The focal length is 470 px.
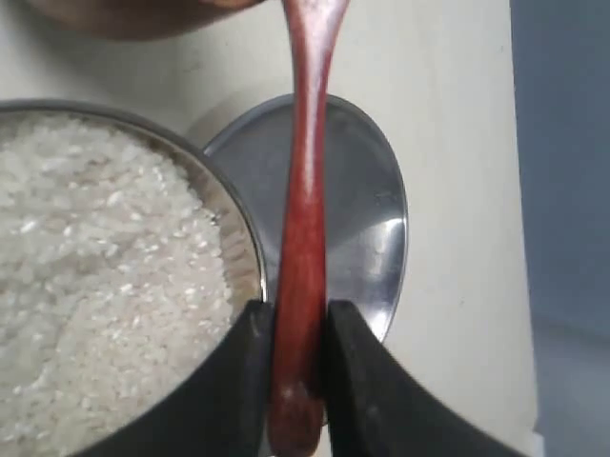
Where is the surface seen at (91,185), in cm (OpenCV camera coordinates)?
(-5.4, -0.6, 12.1)

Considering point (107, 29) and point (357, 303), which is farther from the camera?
point (357, 303)

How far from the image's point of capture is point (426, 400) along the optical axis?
0.246ft

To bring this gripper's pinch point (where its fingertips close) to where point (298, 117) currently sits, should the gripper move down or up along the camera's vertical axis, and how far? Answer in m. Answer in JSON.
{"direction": "up", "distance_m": 0.053}

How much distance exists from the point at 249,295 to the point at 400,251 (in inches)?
7.13

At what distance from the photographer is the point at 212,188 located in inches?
5.78

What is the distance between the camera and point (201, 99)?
20.8 centimetres

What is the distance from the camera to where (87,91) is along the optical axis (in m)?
0.171

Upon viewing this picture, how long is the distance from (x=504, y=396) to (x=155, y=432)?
2.220 feet

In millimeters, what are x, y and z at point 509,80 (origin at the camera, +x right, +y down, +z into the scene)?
(209, -131, 481)

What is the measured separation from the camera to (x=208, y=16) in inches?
4.88

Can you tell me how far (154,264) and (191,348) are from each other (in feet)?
0.111

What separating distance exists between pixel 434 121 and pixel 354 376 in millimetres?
327

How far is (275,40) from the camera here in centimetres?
23.7

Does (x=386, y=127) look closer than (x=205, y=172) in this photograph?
No

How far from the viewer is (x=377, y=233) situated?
1.032 feet

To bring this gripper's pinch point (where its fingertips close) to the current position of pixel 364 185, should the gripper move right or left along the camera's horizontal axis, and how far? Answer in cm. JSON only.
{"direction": "right", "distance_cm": 3.9}

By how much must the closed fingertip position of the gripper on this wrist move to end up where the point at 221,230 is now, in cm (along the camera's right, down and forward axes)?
(-2.8, -2.4, 4.1)

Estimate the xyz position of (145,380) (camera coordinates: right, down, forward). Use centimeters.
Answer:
(-5.0, 5.5, 15.1)

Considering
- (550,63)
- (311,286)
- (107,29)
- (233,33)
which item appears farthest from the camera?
(550,63)

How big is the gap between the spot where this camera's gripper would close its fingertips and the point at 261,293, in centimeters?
4.7

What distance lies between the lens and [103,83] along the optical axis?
0.575ft

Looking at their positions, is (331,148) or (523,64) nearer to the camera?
(331,148)

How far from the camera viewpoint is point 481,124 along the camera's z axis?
447 millimetres

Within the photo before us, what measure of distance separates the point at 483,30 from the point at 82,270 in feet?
1.317

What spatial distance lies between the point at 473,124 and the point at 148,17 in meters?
0.369

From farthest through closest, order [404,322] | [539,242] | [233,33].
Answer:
[539,242] → [404,322] → [233,33]
